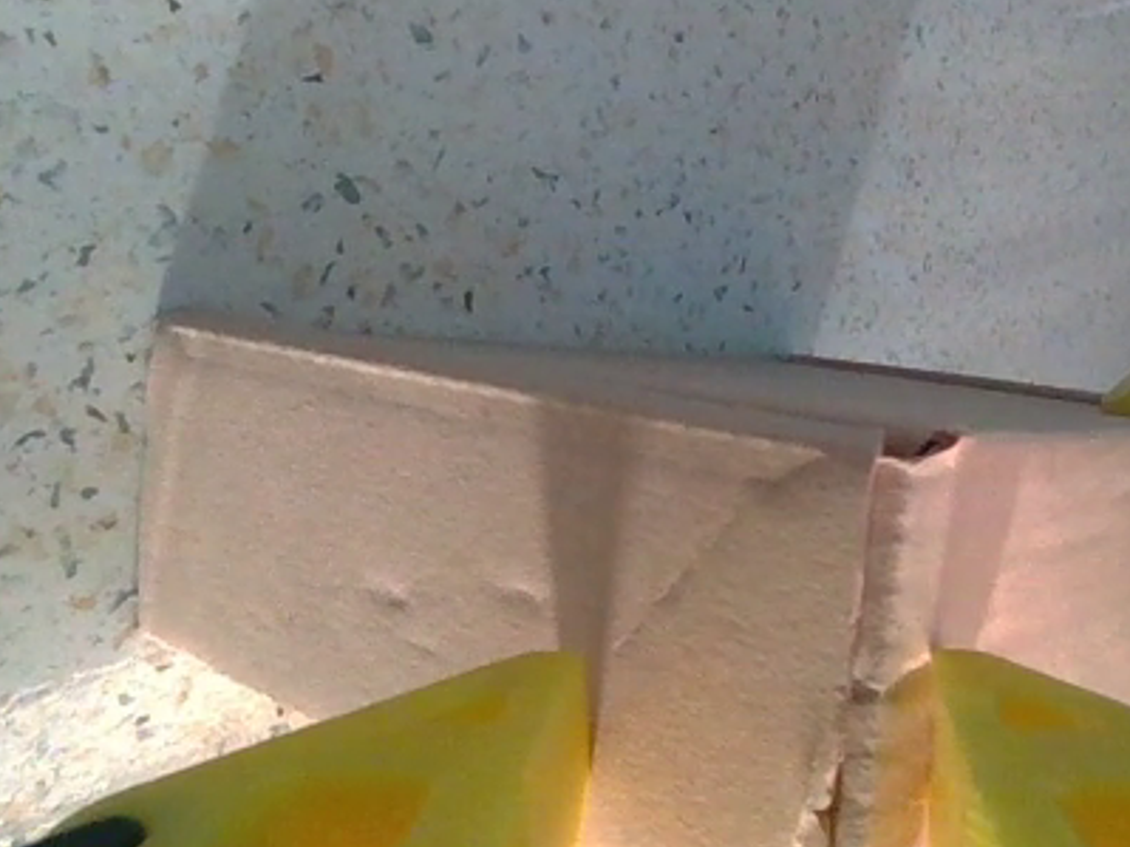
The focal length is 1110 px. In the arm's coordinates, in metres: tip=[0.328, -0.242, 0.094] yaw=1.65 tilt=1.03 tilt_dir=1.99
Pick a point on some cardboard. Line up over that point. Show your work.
Cardboard: at (383, 516)
Spot straight below the gripper: (499, 622)
Offset right in the picture ≈ -0.002 m
Offset up in the picture ≈ 0.009 m
Picture right, in the arm's axes = (cos(yaw), sin(yaw)) = (cos(1.65), sin(1.65)) = (-0.079, 0.997)
Picture up, in the arm's axes = (-sin(yaw), cos(yaw)) = (-0.997, -0.079)
Move = offset right × picture right + offset up × picture up = -0.002 × (-0.079, 0.997) + 0.009 × (-0.997, -0.079) = (-0.009, -0.003) m
New position = tip + move = (0.328, -0.242) + (-0.009, -0.003) = (0.319, -0.245) m
Distance to move = √((-0.009)² + (-0.003)²) = 0.009 m
Already lined up (within 0.02 m)? 0.009 < 0.02, so yes
